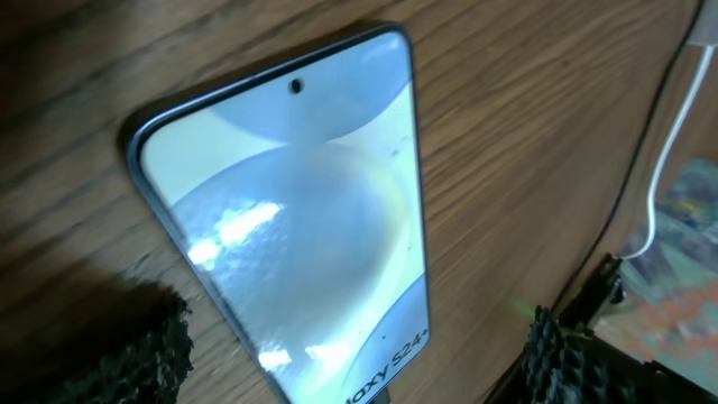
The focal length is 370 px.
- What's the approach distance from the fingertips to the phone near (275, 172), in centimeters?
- Something like 1.7 centimeters.
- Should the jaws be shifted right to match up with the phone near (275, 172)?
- No
